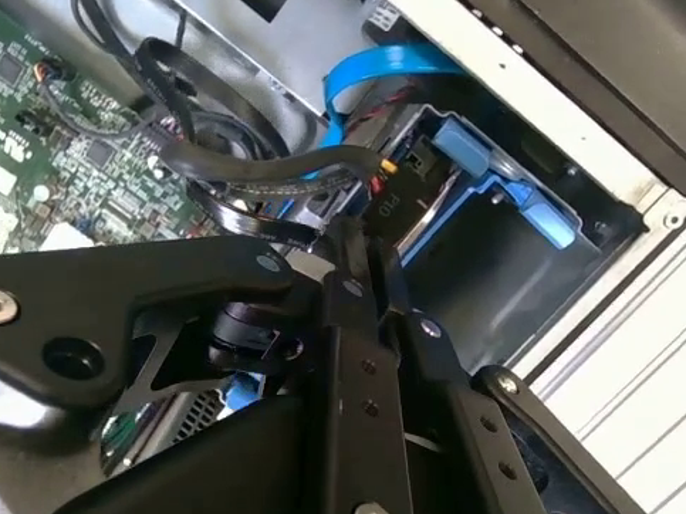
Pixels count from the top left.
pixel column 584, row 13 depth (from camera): 0.135 m
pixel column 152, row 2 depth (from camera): 0.290 m
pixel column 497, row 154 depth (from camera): 0.163 m
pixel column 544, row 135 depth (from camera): 0.144 m
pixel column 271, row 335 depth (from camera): 0.111 m
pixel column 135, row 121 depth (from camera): 0.294 m
